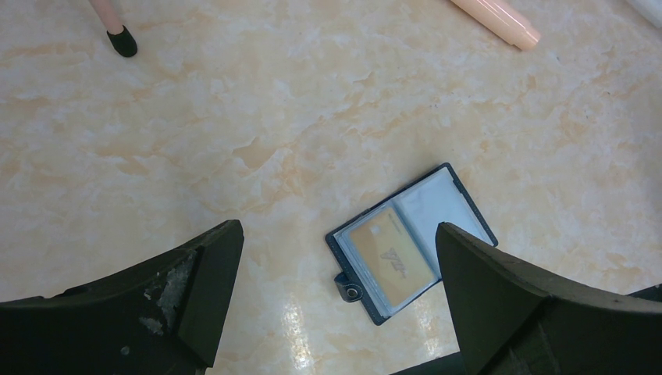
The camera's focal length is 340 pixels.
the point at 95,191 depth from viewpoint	0.306 m
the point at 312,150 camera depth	0.352 m
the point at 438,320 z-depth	0.350 m
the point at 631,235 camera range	0.413 m
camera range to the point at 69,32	0.323 m
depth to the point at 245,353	0.310 m
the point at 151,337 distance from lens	0.078 m
